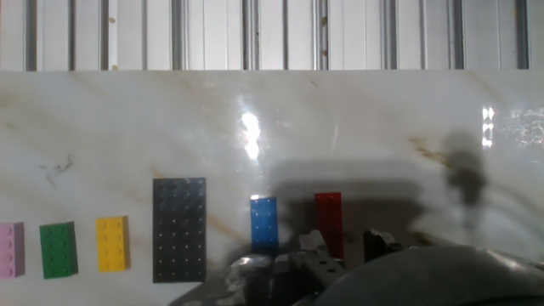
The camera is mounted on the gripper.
Operator: To push the green brick at (57, 234) off the nearer of the photo's left and right edges, which side of it do I poke, left or right?
A. right B. left
Robot: A
Operator: If I exchange the positions of the green brick at (57, 234) and the blue brick at (265, 242), which way does the green brick at (57, 234) travel in this photo, left or right?
A. right B. left
Robot: A
